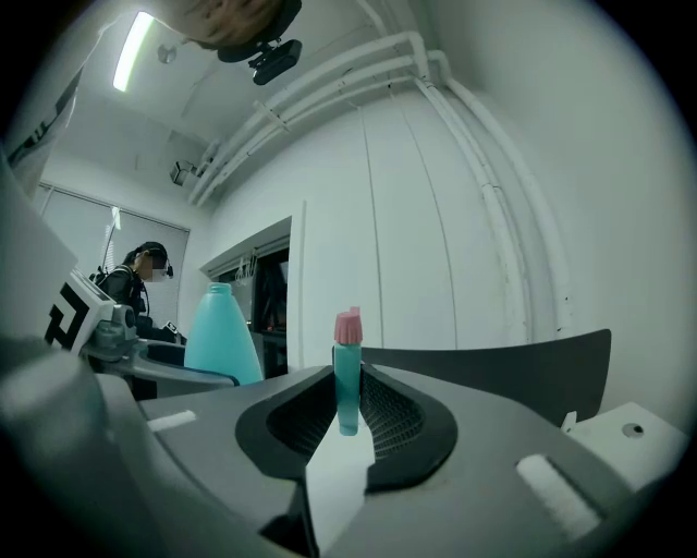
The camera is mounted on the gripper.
What's the as-the-crow-flies distance from the bottle located at (221,334) to the spot at (402,407)?
A: 564mm B: 297mm C: 156mm
Answer: C
Which is closer: the bottle located at (221,334), the spot at (465,326)?
A: the spot at (465,326) B: the bottle located at (221,334)
Answer: B
Depth reading at the spot at (218,359)?
A: 58mm B: 119mm
Answer: B
Check if the spot at (214,263) is closer to camera than the spot at (369,292).
A: No B: Yes
Answer: A
If I'm looking through this camera, how far away is the spot at (402,407)?
A: 63mm B: 491mm C: 125mm D: 248mm
Answer: A
what's the real distance the spot at (465,326) to the spot at (369,292)
A: 419mm B: 133mm C: 75mm D: 236mm
Answer: A
Where along the depth axis is the spot at (492,344), counting from the camera?
A: 760mm B: 473mm C: 295mm
Answer: B
